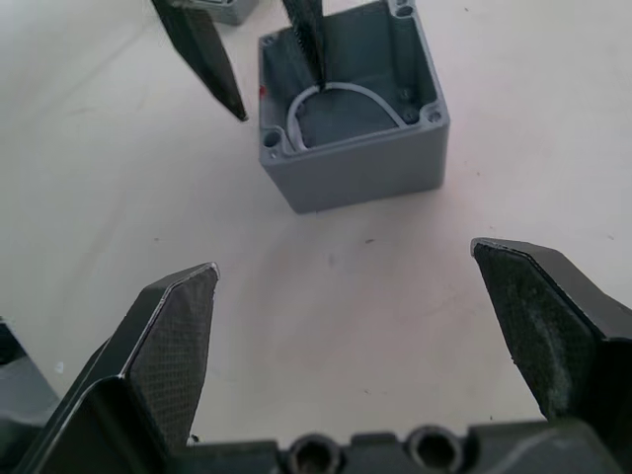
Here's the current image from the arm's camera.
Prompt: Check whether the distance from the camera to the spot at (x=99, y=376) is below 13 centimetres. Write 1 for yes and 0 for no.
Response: 1

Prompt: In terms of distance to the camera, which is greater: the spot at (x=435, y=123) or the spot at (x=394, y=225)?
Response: the spot at (x=394, y=225)

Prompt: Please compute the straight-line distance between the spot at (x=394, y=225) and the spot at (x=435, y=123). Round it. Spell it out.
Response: five centimetres

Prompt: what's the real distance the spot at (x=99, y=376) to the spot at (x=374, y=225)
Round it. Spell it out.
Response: thirteen centimetres

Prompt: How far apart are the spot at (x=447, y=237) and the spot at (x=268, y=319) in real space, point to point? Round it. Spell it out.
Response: eight centimetres

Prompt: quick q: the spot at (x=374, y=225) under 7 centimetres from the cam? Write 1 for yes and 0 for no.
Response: 0

